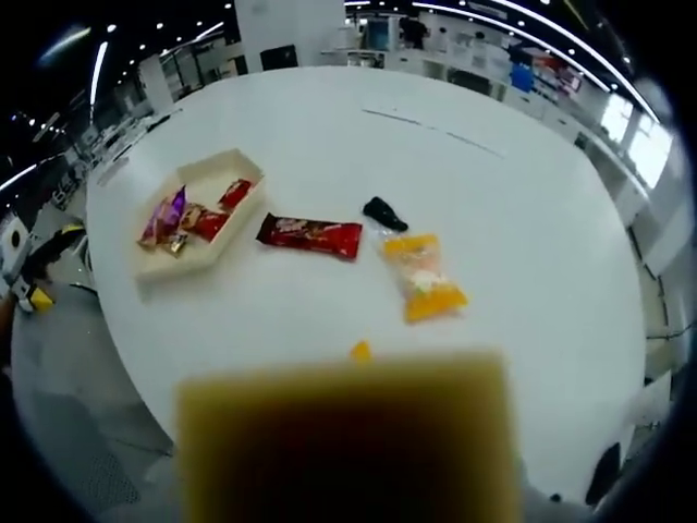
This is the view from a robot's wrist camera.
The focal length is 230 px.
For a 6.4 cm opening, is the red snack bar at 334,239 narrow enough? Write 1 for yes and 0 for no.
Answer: 1
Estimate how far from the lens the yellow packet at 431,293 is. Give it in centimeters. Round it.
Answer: 17 cm
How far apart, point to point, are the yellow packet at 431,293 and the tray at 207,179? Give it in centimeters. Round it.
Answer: 33 cm
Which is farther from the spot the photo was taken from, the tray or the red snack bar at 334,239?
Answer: the tray
